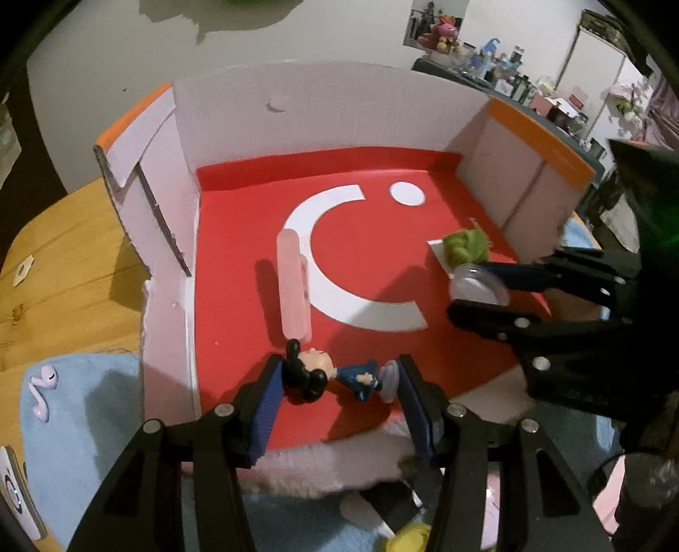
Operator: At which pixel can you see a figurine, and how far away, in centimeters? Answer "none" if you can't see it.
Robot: column 323, row 376, 10 cm
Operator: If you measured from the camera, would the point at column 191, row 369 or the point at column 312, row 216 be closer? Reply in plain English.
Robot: Between the point at column 191, row 369 and the point at column 312, row 216, the lens is nearest to the point at column 191, row 369.
